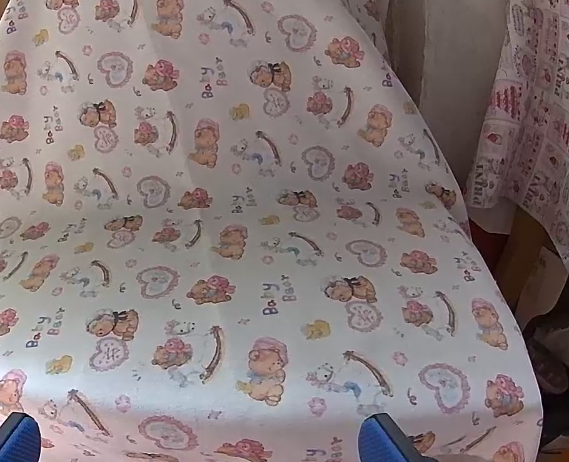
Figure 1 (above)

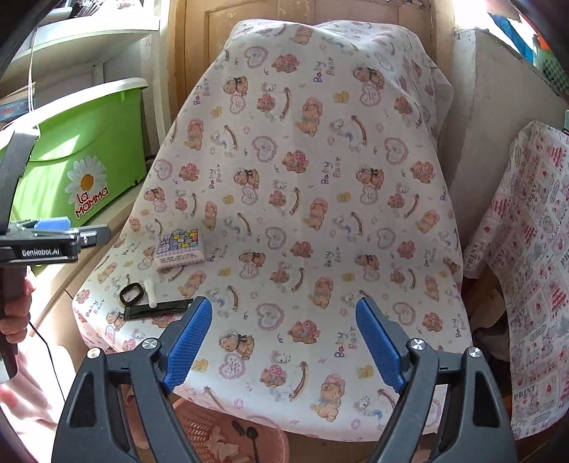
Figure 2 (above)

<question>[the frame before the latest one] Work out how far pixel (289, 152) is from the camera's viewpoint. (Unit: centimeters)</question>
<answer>The depth is 38.3 cm.</answer>
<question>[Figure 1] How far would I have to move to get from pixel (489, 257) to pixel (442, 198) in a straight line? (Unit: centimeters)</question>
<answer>Close to 24.9 cm.</answer>
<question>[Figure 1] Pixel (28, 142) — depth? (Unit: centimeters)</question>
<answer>Its depth is about 33.6 cm.</answer>
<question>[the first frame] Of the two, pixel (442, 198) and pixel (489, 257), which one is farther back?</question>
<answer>Probably pixel (489, 257).</answer>
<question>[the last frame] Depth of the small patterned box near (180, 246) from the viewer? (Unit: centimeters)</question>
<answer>28.3 cm or so.</answer>
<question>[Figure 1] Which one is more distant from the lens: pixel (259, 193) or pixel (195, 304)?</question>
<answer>That would be pixel (259, 193).</answer>
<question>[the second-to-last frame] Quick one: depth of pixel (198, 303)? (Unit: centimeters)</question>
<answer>About 25.7 cm from the camera.</answer>
